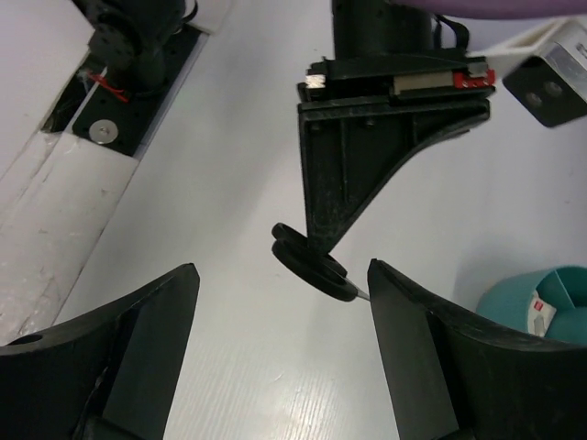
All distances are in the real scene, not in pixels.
[INFO] distance pixel x=449, y=313 to pixel x=463, y=285: 400mm.
[INFO] closer: pixel x=257, y=253 or pixel x=397, y=65: Pixel x=397, y=65.
[INFO] pixel x=237, y=180 observed depth: 424mm.
[INFO] pixel x=449, y=313 z-depth: 89mm.
[INFO] pixel x=121, y=184 depth from viewpoint: 394mm.
[INFO] pixel x=463, y=285 distance to camera: 446mm.
[INFO] pixel x=492, y=256 depth (from camera): 468mm.
